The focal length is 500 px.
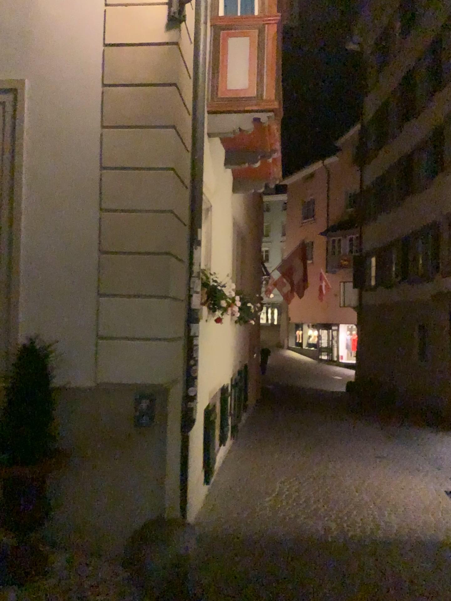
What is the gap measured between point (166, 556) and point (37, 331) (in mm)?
1826

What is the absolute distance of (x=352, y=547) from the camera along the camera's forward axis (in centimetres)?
434

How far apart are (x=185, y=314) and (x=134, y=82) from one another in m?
1.80

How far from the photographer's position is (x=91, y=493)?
3.60 m

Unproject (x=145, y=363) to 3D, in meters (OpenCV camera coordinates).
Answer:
(-0.57, 0.51, 3.66)

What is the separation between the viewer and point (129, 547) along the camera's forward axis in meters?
3.51

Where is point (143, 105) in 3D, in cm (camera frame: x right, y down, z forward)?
(-60, -140, 372)

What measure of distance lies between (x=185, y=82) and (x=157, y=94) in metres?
0.38

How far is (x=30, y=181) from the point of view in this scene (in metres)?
3.80

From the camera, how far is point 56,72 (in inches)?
150

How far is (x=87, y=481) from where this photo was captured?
3.60 meters

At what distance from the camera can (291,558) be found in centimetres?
406

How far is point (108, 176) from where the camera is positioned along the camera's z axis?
375cm

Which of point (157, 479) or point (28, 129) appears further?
point (28, 129)

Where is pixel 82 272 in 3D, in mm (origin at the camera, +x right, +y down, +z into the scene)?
(-1058, -161, 3736)

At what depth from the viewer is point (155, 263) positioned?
3658mm

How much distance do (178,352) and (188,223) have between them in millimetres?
1025

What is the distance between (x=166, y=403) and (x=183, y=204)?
1445 millimetres

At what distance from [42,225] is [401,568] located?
3.85 meters
